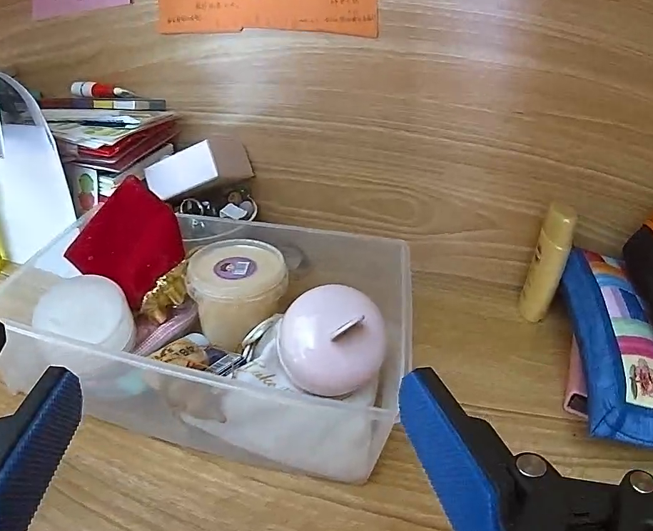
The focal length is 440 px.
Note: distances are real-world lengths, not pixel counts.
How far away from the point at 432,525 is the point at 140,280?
0.24m

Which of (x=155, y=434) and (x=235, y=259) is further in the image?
(x=235, y=259)

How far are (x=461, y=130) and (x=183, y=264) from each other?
252 millimetres

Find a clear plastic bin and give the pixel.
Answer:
[392, 347]

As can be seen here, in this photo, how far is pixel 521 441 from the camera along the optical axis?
26.0cm

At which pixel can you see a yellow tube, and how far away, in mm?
[549,261], 331 mm

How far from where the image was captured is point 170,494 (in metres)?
0.21

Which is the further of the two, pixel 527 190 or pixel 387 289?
pixel 527 190

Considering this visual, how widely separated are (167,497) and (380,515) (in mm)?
119

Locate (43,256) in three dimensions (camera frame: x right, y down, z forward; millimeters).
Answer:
(-201, -6, 269)

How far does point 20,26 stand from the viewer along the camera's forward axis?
1.231 ft

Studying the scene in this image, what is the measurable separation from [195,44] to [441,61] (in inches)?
8.81

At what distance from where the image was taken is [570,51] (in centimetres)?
29.2

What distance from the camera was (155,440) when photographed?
0.24m

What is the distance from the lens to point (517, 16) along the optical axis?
11.46 inches

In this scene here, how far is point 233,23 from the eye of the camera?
1.137ft

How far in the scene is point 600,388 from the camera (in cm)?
23.4

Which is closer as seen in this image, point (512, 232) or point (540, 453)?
point (540, 453)

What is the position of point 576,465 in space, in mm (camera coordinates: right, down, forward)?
(176, 131, 240)
